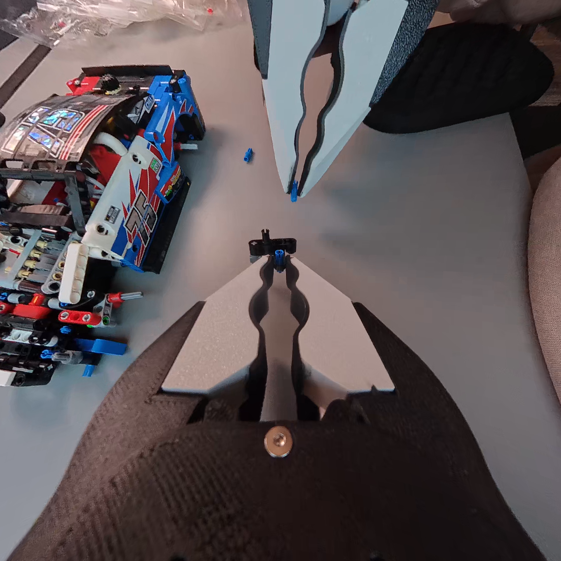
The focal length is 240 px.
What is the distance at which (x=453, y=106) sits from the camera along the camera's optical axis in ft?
0.691

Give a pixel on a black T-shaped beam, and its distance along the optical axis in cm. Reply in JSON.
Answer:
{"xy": [272, 244], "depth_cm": 15.3}

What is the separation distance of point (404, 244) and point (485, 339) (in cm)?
8.0

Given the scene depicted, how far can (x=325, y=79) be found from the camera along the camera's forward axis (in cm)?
26.5

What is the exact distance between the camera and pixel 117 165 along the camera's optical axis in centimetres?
18.0

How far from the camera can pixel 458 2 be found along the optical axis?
182 mm

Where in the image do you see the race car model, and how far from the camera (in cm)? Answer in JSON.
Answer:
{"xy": [121, 170], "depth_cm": 17.1}

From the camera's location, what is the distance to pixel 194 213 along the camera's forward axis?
0.211m

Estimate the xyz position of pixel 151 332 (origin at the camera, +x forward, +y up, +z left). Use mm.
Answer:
(172, -38, 94)

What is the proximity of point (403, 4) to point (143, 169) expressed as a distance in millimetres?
184

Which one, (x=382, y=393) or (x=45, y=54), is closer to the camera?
(x=382, y=393)

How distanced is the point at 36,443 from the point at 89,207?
15.6 cm

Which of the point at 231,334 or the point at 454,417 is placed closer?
the point at 454,417

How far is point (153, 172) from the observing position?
7.44 inches

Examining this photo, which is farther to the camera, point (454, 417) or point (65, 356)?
point (65, 356)

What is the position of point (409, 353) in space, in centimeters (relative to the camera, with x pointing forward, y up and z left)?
(7.5, -2.3, -4.1)

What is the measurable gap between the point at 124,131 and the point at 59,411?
20.1 centimetres

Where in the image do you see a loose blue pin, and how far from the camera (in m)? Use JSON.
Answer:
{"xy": [248, 155], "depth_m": 0.225}

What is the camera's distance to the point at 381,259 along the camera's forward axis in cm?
17.8

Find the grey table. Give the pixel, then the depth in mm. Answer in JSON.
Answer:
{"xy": [410, 212], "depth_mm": 191}

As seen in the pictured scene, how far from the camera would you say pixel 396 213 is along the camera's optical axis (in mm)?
192
